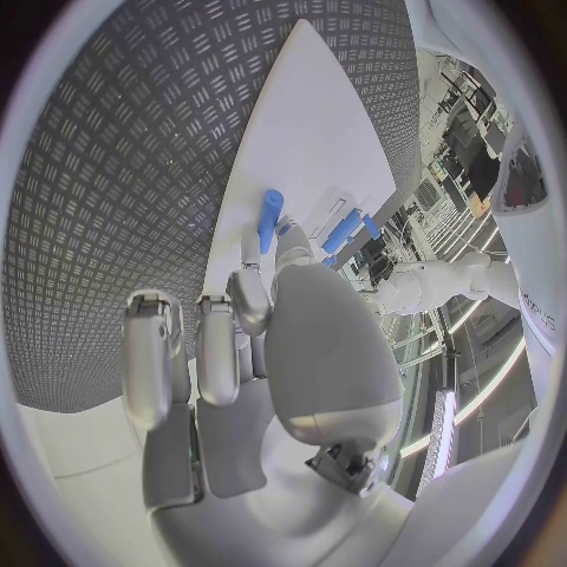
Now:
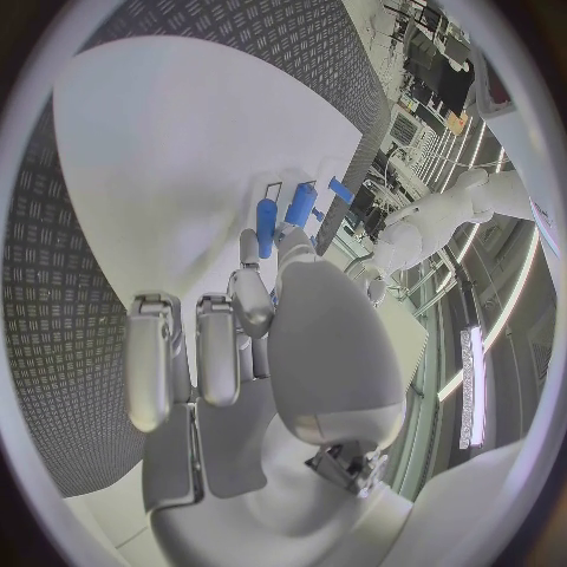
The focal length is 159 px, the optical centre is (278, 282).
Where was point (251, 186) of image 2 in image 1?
[327, 192]
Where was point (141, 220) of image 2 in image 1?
[273, 168]
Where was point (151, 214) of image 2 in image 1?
[280, 170]
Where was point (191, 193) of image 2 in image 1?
[303, 174]
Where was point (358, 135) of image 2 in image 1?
[393, 188]
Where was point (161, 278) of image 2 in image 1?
[252, 220]
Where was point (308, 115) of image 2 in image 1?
[373, 162]
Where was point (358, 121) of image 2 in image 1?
[397, 177]
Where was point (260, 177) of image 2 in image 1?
[334, 190]
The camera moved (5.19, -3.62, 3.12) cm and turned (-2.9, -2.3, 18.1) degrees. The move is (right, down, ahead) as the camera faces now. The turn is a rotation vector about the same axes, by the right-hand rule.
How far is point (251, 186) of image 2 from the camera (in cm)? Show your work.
Match in image 1: (327, 192)
Lens distortion: too large to triangulate
Depth ≈ 11.5 cm
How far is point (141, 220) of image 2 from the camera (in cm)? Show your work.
Match in image 1: (273, 168)
Lens distortion: too large to triangulate
Depth ≈ 6.2 cm
